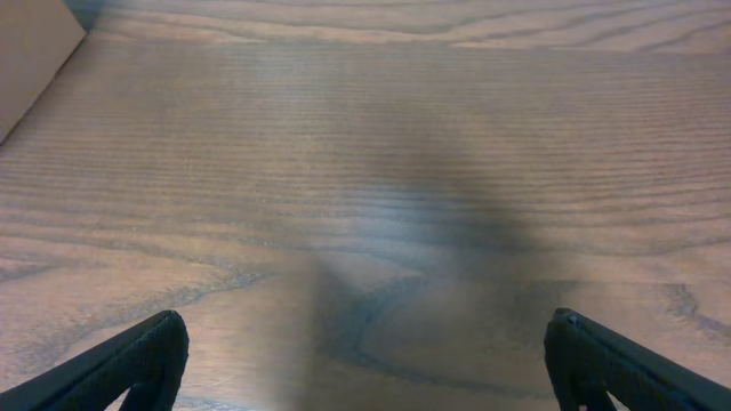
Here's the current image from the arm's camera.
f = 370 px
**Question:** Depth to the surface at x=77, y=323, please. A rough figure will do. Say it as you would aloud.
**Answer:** eighteen centimetres

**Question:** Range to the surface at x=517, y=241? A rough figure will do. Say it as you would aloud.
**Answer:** twenty centimetres

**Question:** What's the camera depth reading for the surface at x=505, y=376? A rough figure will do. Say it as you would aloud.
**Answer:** seventeen centimetres

